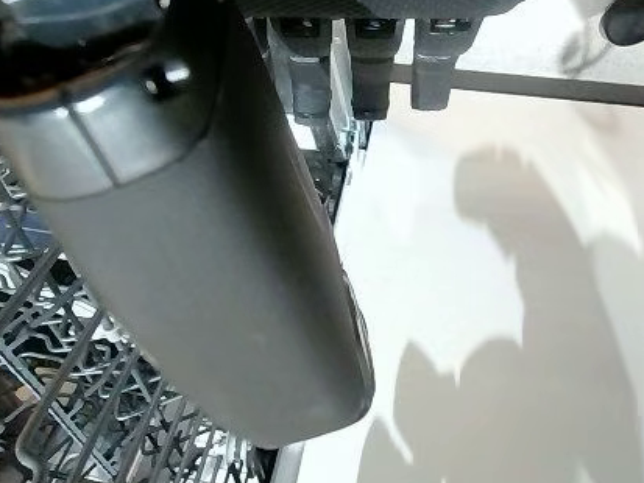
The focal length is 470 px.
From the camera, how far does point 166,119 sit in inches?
1.79

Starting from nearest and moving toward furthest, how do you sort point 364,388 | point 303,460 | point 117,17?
point 117,17, point 364,388, point 303,460

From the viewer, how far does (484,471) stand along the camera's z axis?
0.336m

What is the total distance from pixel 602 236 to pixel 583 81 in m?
0.359

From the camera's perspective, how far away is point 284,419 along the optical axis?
85 millimetres

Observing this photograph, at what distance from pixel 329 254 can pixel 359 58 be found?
0.106m

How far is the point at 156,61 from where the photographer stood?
0.044m

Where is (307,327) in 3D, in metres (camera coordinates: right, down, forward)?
(-0.002, 0.013, 0.071)

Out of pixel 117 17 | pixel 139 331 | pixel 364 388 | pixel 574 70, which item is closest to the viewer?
pixel 117 17

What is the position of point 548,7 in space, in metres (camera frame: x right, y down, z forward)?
(0.344, -0.357, 0.690)

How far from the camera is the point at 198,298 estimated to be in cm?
6.1

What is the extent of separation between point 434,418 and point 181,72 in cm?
36.9

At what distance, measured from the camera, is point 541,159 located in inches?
23.93

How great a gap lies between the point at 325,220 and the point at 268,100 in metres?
0.023

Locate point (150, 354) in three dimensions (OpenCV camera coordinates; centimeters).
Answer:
(-2.5, 1.6, 7.1)

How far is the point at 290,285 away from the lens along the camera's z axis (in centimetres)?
6.5

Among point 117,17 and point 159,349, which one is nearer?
point 117,17

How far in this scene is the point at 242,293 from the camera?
0.062 meters

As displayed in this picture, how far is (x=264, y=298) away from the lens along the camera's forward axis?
0.208 ft

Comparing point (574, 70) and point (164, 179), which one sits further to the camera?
point (574, 70)

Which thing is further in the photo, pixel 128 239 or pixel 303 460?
pixel 303 460

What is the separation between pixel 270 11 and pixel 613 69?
0.813 m

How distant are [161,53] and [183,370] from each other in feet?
0.152
